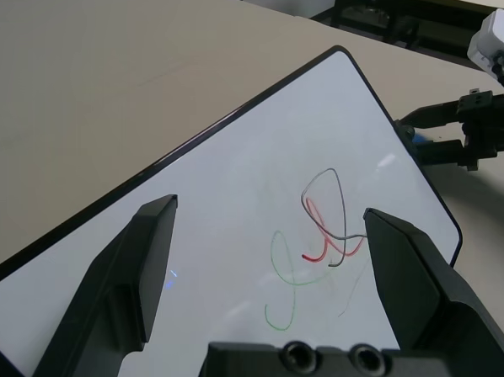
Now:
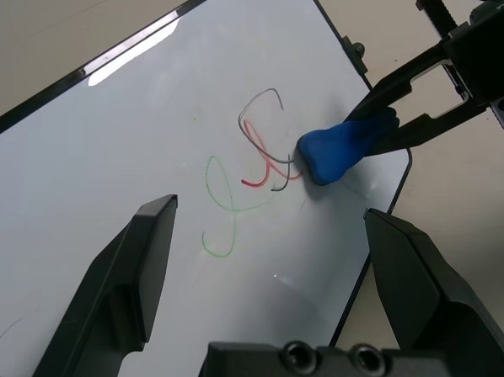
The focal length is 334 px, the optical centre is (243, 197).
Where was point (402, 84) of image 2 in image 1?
moved
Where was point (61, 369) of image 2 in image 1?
on the gripper
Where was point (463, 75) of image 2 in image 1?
moved
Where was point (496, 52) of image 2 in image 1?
out of view
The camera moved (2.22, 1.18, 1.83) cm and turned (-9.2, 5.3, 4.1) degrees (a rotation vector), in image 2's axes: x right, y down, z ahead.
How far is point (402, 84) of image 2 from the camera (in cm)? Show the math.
Same point in image 1: it moved, so can't triangulate
Depth ≈ 21.5 cm
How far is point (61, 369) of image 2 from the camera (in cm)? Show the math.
Same point in image 1: it moves with the camera, so can't triangulate
Depth ≈ 5.9 cm
